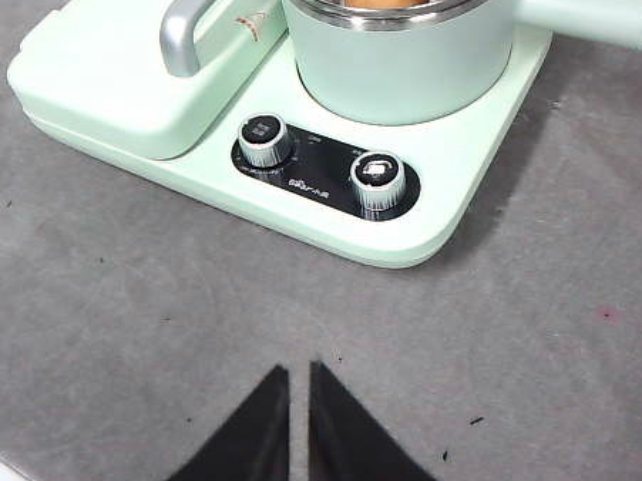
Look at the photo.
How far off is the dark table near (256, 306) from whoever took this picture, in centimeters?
Roughly 43.5 centimetres from the viewpoint.
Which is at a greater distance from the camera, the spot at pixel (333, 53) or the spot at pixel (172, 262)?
The spot at pixel (172, 262) is deeper.
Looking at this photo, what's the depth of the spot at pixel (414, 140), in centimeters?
Approximately 42.4 centimetres.
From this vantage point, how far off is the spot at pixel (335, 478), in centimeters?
I'd estimate 9.0 centimetres.
